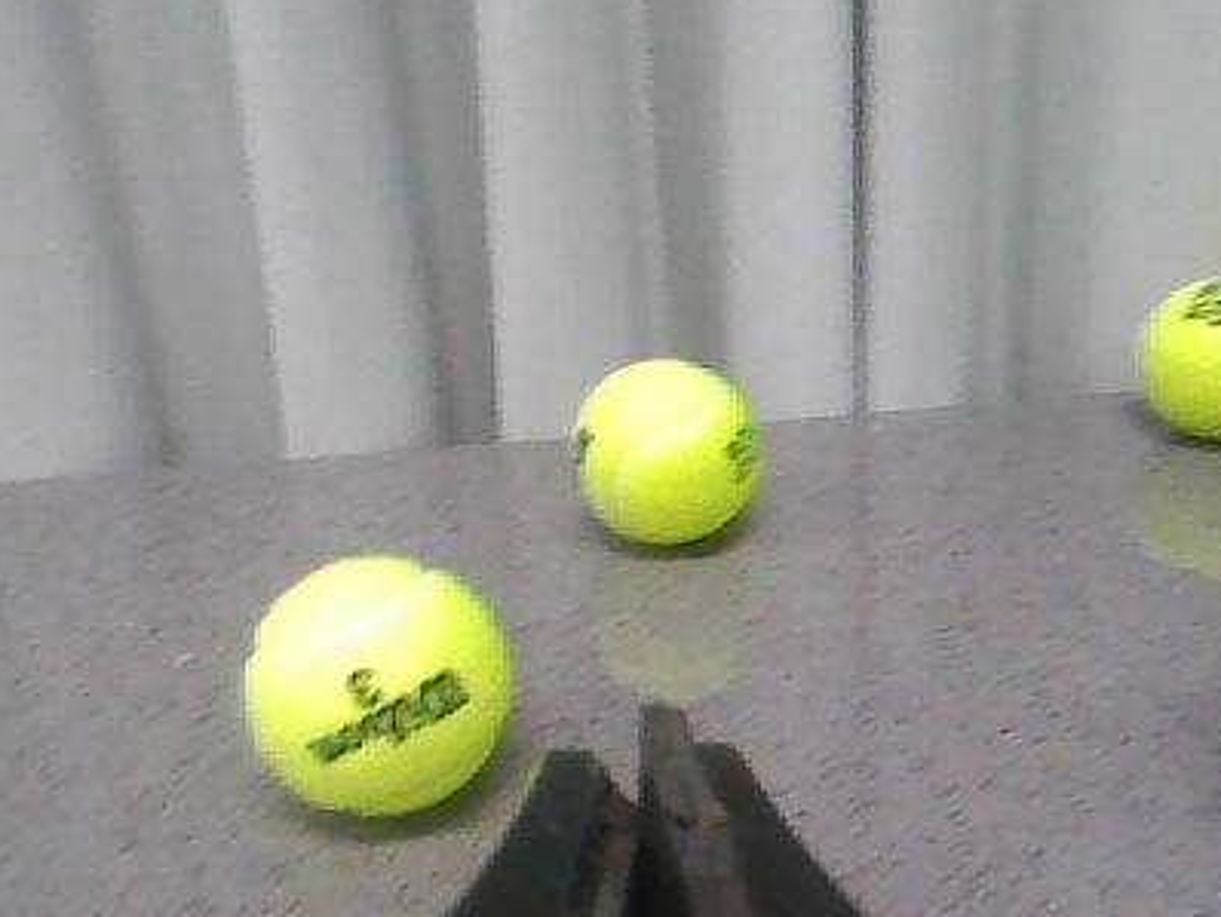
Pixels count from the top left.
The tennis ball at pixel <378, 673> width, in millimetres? 70 millimetres
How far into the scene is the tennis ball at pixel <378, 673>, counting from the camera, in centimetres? 37.9 centimetres
